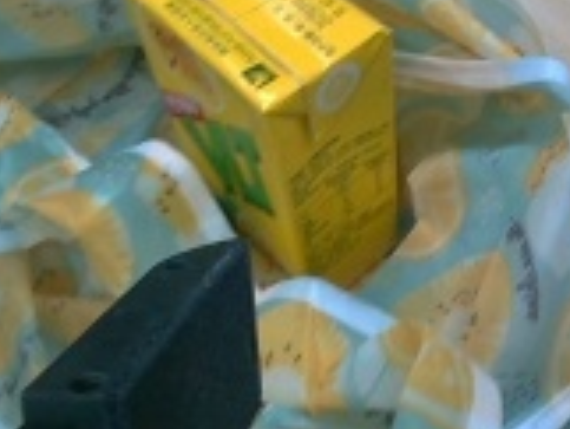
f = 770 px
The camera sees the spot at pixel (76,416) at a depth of 69mm.
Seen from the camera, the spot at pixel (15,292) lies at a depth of 261mm.
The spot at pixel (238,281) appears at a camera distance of 96mm.
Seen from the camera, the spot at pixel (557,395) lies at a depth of 191mm.
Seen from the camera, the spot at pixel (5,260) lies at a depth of 261mm.
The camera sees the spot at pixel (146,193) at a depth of 229mm.
